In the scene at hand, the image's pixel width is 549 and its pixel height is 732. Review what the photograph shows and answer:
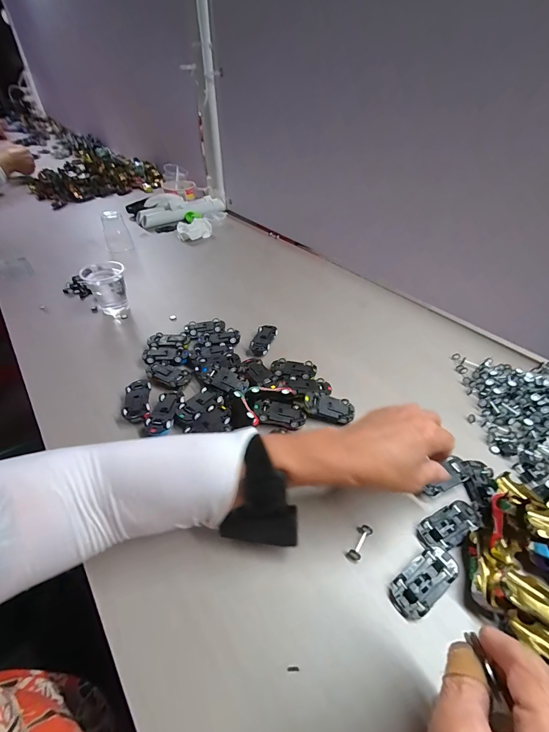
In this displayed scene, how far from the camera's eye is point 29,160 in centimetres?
101.7

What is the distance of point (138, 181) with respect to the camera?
105.6cm

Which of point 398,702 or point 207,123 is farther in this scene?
point 207,123

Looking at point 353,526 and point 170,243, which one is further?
point 170,243

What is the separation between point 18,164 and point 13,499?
1.295m

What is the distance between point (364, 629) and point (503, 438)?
26.9cm

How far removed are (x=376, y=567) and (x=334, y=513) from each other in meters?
0.057

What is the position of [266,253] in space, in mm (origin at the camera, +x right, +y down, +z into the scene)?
(-19, -263, 742)

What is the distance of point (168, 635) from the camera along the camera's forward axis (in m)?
0.253

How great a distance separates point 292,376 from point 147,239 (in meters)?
0.593

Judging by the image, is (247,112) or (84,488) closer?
(84,488)

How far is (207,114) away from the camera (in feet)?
2.925

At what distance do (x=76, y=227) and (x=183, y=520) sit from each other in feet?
3.014

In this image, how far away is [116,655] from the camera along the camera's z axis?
0.789 ft

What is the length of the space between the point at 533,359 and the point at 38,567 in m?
0.641

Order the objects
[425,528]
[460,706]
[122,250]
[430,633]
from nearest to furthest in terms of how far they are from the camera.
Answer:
[460,706] → [430,633] → [425,528] → [122,250]

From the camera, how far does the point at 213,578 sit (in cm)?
27.7

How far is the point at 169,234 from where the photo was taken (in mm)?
791

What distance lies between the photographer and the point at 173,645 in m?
0.250

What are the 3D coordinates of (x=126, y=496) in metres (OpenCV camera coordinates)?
(-0.114, 0.100, 0.242)

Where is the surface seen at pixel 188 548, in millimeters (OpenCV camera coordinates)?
(-77, 164, 284)

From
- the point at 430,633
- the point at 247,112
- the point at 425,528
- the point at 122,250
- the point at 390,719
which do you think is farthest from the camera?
the point at 247,112

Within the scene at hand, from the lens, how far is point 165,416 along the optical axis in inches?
14.99
